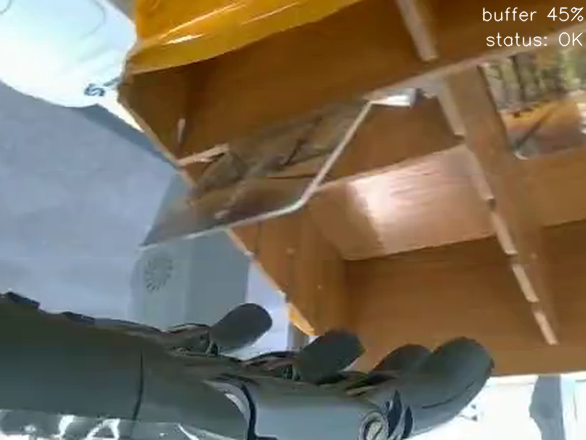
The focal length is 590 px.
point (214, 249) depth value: 135.0cm.
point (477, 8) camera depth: 15.3cm.
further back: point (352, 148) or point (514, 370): Point (514, 370).
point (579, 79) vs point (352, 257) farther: Point (352, 257).
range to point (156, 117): 20.5cm.
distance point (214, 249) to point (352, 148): 117.8cm.
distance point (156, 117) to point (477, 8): 11.1cm.
